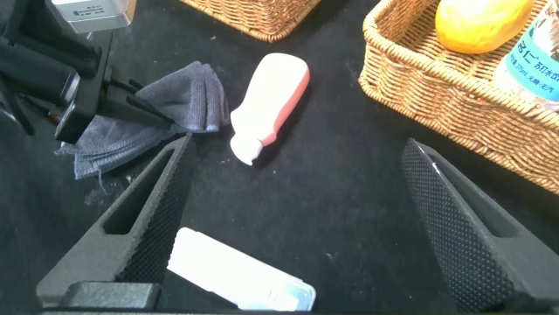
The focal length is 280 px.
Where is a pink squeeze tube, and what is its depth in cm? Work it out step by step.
Pixel: (278, 84)
Edge pixels: (236, 156), (293, 56)
Size in pixels = √((293 − 236)² + (156 − 56)²) = 115 px
Real size ≈ 11.4 cm
Distance = focal length × real size ÷ size in pixels = 280 × 11.4 ÷ 115 = 27.8 cm
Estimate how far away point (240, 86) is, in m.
0.317
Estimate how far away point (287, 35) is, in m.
0.335
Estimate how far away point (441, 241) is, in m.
0.088
